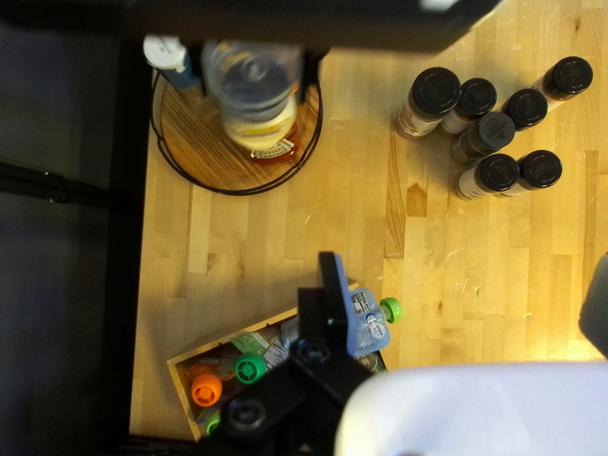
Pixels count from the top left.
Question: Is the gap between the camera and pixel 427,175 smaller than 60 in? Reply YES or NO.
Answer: YES

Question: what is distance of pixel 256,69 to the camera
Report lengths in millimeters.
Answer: 308 mm

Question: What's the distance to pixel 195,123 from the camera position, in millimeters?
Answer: 630 mm

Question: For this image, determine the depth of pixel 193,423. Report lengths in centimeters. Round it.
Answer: 51 cm

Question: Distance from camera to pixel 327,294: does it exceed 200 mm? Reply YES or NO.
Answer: NO

